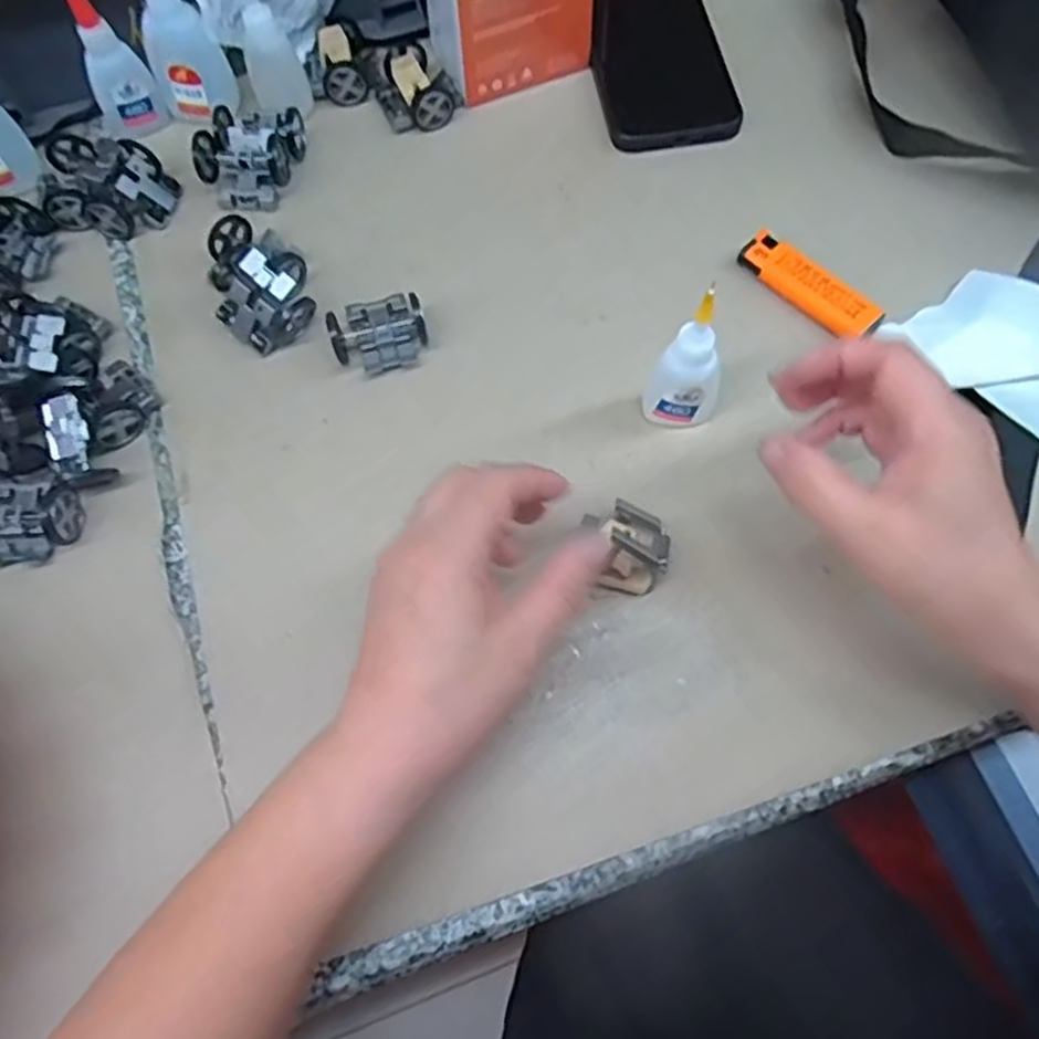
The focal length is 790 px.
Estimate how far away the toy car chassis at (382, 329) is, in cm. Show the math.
Edge pixels: (332, 347), (425, 322)
True size ≈ 5.0 cm
Size in the image = √((425 − 332)² + (347 − 322)²) = 96 px
Depth = focal length × true size ÷ size in the image = 790 × 5.0 ÷ 96 = 41.1 cm
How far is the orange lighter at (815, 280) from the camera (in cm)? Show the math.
Edge pixels: (744, 244), (870, 332)
True size ≈ 8.1 cm
Size in the image = √((870 − 744)² + (332 − 244)²) = 154 px
Depth = focal length × true size ÷ size in the image = 790 × 8.1 ÷ 154 = 41.6 cm
